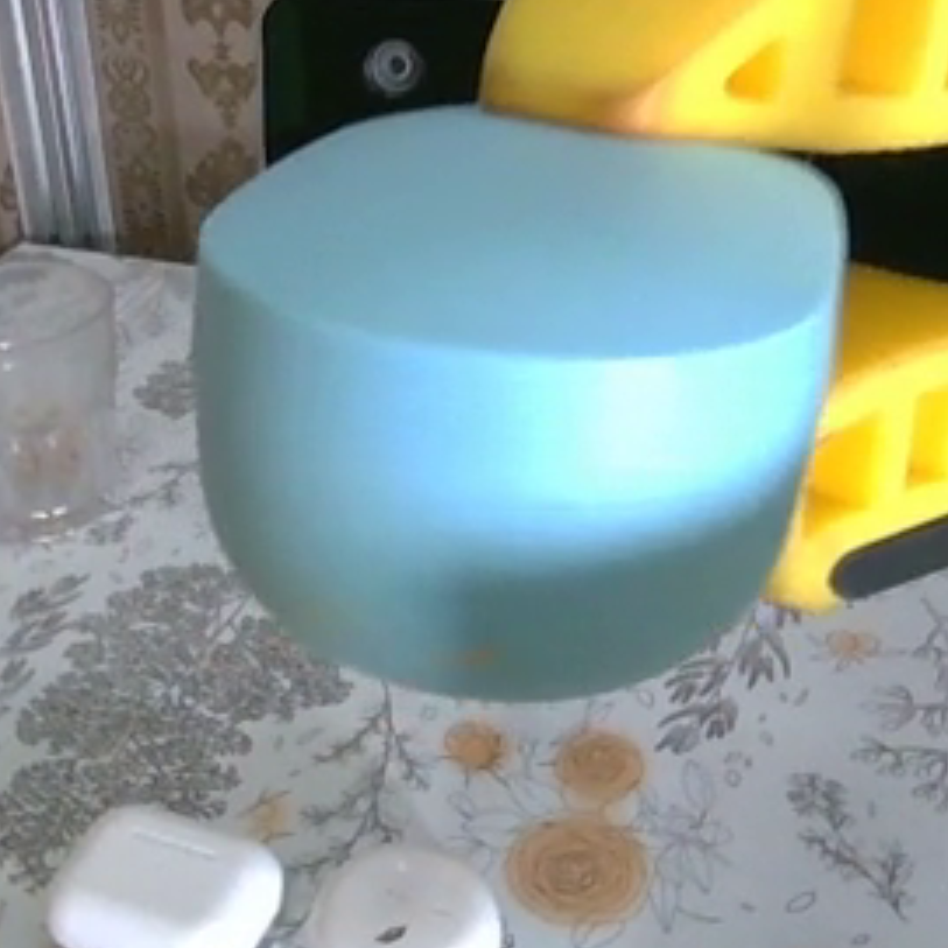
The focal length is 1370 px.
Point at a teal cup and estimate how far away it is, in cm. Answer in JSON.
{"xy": [512, 358], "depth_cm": 7.2}
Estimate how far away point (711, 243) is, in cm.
8.6
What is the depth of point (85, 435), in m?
0.54
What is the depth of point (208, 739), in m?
0.43
